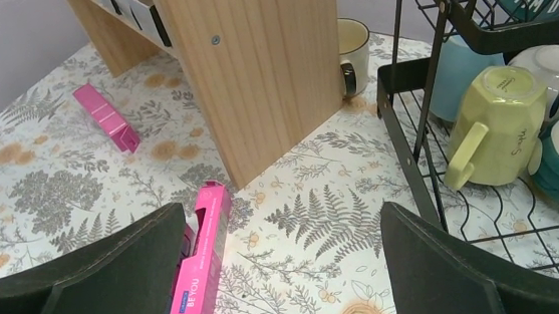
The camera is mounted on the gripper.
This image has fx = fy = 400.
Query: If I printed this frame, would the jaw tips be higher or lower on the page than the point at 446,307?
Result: higher
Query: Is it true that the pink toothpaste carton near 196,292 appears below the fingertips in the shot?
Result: yes
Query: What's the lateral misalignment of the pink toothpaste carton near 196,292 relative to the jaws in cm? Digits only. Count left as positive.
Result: 8.8
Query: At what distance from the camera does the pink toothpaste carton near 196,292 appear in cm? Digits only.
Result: 39.5
